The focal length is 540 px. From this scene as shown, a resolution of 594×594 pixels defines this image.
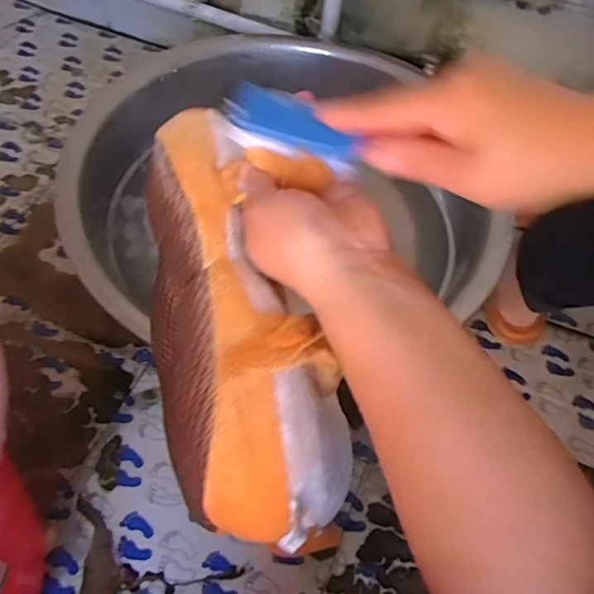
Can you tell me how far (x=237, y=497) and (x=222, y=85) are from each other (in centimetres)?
74.3

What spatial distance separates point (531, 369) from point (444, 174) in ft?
1.821

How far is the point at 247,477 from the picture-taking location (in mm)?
268

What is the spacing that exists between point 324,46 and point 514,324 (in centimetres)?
50.6

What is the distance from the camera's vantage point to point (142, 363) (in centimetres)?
71.3

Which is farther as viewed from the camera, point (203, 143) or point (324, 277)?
point (203, 143)

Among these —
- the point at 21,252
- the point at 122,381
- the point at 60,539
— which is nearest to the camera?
the point at 60,539

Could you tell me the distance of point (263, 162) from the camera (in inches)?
12.40

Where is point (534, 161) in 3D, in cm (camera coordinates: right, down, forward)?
(11.5, -6.5, 25.9)

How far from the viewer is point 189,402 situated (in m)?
0.282

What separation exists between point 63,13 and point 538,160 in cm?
121.1

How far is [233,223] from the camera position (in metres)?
0.317

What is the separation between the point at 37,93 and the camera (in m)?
1.016

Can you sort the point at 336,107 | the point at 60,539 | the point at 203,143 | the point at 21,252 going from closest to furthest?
the point at 336,107
the point at 203,143
the point at 60,539
the point at 21,252

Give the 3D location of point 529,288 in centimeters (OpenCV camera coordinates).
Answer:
(29.3, -1.1, 67.8)

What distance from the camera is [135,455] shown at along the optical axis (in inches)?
25.24

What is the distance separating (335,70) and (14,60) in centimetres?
67.1

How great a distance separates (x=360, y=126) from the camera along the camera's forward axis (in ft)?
0.956

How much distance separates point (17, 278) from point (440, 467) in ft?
2.376

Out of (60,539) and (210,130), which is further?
(60,539)

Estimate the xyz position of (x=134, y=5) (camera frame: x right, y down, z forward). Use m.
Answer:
(-0.309, -0.555, 1.025)

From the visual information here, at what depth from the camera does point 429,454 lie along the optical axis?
9.15 inches

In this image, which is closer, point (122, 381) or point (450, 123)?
point (450, 123)
